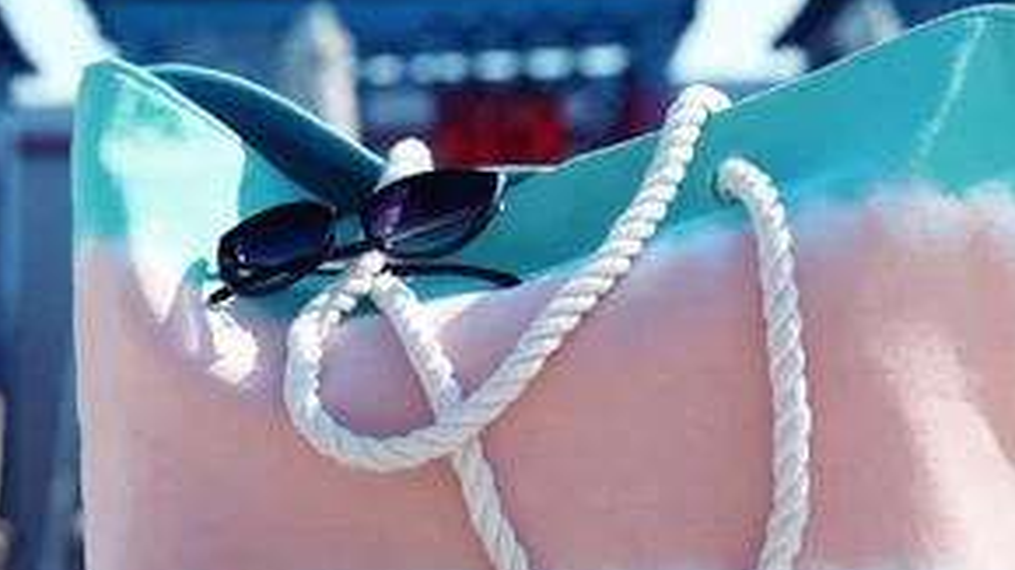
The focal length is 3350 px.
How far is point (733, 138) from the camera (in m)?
1.609
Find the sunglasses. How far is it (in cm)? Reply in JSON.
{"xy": [383, 229], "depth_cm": 163.9}
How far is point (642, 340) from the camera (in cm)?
155.0
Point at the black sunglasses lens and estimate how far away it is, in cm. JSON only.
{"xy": [432, 211], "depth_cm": 164.3}
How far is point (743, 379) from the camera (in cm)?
154.3
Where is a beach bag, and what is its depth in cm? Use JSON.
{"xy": [600, 442], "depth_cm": 155.5}
